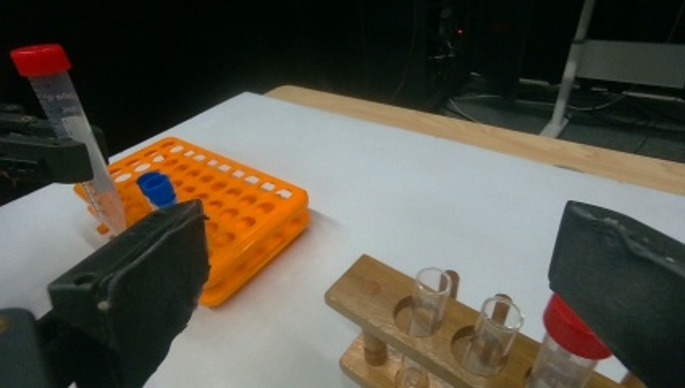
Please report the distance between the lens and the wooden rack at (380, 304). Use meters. 0.173 m
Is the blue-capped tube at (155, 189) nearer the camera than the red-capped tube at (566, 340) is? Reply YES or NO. NO
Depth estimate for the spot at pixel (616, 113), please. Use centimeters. 162.3 cm
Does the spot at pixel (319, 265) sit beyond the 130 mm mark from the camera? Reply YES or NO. YES
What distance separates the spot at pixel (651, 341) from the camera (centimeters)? 6.2 cm
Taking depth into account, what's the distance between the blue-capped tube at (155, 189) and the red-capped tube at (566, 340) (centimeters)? 22.0 cm
